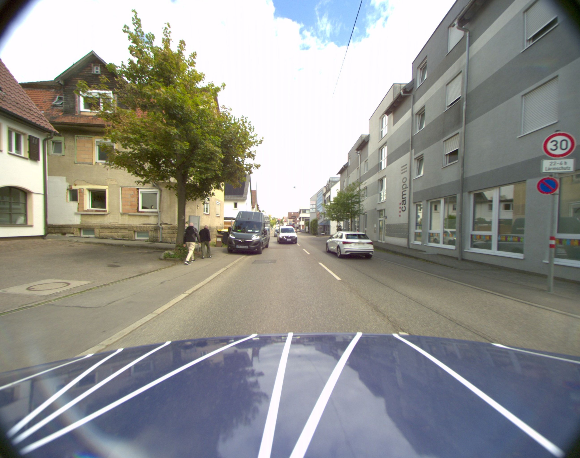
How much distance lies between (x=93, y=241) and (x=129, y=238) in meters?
1.77

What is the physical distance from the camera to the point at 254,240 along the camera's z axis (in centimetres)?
1199

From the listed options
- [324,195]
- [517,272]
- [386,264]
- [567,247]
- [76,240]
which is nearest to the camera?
[567,247]

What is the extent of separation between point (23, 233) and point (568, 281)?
2092 cm

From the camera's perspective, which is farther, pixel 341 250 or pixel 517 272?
pixel 341 250

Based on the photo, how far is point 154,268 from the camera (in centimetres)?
766

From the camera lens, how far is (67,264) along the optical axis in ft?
23.7

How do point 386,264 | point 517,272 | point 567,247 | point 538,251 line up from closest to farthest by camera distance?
point 567,247 → point 538,251 → point 517,272 → point 386,264

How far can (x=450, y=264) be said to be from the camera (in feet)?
29.2

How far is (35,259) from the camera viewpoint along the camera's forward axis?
748cm

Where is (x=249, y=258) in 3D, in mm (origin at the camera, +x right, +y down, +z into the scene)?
(-2333, 1536, 11393)

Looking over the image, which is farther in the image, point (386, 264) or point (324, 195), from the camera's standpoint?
point (324, 195)

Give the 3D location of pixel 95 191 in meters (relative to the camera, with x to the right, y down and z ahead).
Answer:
(-13.26, -2.66, 13.79)

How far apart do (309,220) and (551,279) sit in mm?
55804

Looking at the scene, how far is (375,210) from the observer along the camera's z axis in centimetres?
1949

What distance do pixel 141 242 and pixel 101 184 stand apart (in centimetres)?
459

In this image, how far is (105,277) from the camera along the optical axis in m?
6.29

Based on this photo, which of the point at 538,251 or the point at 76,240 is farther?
the point at 76,240

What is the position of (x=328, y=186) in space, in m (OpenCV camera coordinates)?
(9.02, -10.81, 48.75)

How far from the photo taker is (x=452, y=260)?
32.3 feet

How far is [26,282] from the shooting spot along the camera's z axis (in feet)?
17.8

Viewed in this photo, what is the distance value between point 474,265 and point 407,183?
7.09 meters

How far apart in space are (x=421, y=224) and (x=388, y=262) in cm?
447
